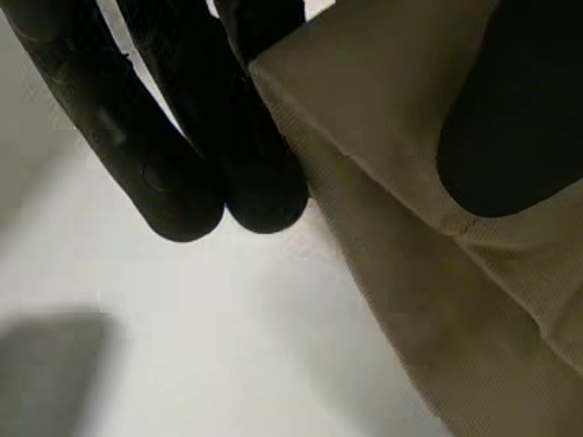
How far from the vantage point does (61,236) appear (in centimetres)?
49.6

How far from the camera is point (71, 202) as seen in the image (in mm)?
521

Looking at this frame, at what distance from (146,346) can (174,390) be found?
0.136 ft

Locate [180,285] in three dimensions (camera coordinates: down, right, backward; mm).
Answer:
(37, -60, -358)

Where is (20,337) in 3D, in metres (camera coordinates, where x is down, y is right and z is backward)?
(0.077, -0.172, -0.419)

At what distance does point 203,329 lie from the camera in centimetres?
32.5

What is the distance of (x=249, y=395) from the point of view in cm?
28.1

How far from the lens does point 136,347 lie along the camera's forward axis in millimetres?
352

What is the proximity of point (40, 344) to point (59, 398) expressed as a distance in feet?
0.161

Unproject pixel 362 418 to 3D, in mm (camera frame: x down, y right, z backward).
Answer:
(76, 27, -239)

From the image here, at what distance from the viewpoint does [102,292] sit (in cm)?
40.6

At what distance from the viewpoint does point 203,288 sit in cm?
34.3

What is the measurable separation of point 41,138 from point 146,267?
1.173 feet

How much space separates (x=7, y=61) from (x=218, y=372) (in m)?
0.489

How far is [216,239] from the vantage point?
0.361 meters

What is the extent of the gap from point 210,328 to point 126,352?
0.201 feet

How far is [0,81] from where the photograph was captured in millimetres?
660
